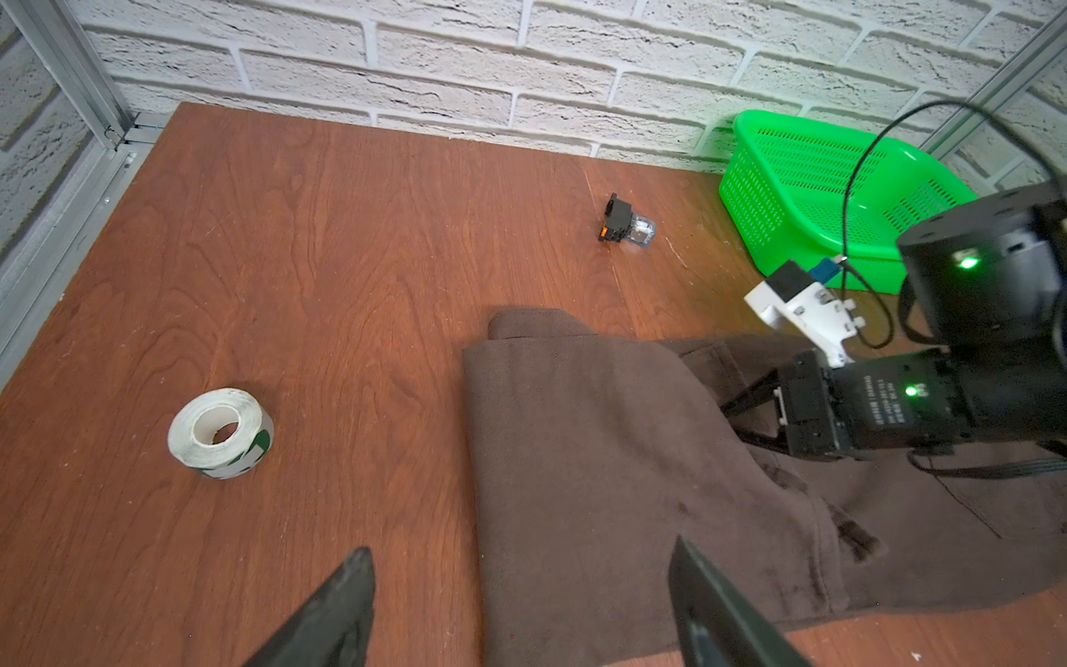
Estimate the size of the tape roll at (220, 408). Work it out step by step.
Physical size: about 6.0 cm
Edge pixels: (189, 402), (253, 466)
Size in the image = sqrt((253 - 189)^2 + (466 - 402)^2) = 91 px
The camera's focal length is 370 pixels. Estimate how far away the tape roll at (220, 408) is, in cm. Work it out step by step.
Depth = focal length * physical size / size in the image = 370 * 6.0 / 91 = 24.4 cm
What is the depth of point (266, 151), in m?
0.440
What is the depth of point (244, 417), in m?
0.265
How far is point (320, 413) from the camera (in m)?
0.303
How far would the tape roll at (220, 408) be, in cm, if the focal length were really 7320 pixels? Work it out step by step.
Depth = focal length * physical size / size in the image = 7320 * 6.0 / 91 = 482.6 cm
